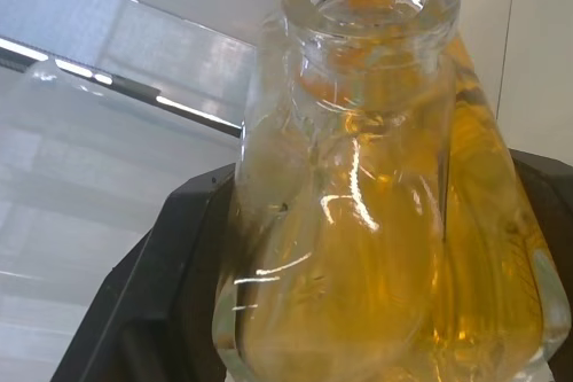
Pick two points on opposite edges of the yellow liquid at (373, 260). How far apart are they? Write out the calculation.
Actual span ≈ 5.1 cm
Edges: (214, 325), (524, 199)
Span in the image = √((524 - 214)² + (325 - 199)²) = 335 px
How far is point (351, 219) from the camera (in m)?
0.07
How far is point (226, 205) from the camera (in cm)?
7.6
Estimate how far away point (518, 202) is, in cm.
7.2
